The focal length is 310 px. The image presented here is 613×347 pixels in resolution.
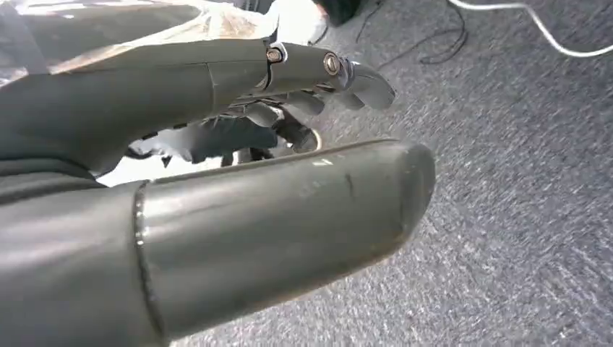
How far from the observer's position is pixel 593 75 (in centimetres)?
57.8

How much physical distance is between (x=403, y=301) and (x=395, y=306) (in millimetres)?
19

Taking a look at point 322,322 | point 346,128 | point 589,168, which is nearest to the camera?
point 589,168

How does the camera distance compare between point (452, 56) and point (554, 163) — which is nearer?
point (554, 163)

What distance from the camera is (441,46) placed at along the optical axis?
87.3cm

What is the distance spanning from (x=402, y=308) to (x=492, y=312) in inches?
6.36

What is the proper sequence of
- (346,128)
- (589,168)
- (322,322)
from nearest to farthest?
1. (589,168)
2. (322,322)
3. (346,128)

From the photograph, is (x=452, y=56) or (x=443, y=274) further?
(x=452, y=56)

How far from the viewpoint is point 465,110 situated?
725 millimetres

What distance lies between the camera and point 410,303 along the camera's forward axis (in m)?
0.60

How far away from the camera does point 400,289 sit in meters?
0.63

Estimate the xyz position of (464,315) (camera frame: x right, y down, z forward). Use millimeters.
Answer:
(264, 243, 532)

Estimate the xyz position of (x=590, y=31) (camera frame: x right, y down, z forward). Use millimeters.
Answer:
(562, -290, 619)

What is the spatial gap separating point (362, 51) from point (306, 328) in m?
0.92

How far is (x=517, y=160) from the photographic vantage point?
1.957 feet

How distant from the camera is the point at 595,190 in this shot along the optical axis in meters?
0.50

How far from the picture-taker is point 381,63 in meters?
1.02

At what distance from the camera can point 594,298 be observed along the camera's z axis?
43.7 cm

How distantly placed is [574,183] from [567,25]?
0.38m

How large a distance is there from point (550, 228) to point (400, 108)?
1.563 feet

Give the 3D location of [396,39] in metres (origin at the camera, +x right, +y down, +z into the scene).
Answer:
(0.280, -0.450, 1.021)

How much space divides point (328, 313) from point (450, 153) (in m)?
0.46

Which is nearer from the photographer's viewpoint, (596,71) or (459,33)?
(596,71)
